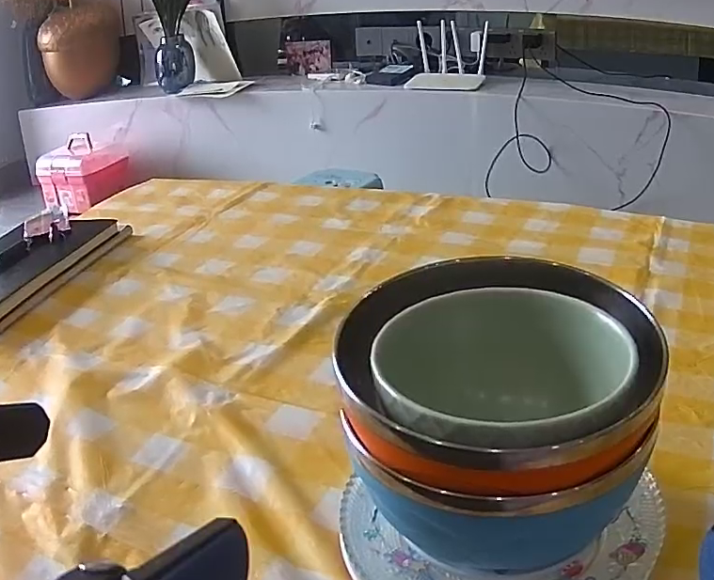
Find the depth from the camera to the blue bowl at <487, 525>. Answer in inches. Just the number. 9
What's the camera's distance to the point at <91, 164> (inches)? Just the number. 81
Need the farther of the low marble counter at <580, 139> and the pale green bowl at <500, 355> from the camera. low marble counter
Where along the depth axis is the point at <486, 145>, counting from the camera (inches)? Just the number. 67
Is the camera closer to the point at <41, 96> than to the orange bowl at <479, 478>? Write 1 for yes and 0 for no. 0
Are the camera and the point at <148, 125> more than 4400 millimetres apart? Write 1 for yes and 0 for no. 0
